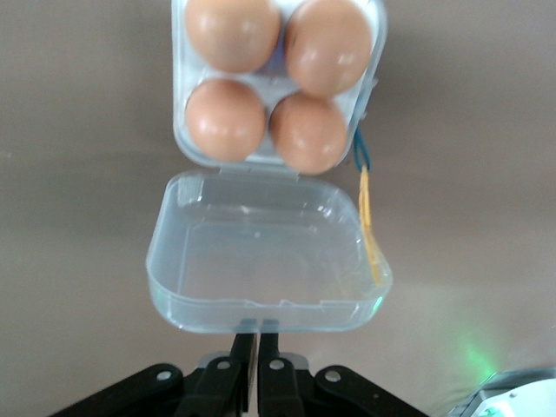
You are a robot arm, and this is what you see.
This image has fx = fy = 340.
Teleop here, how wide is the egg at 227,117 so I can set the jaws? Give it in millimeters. 40
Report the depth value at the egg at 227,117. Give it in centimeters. 16.1
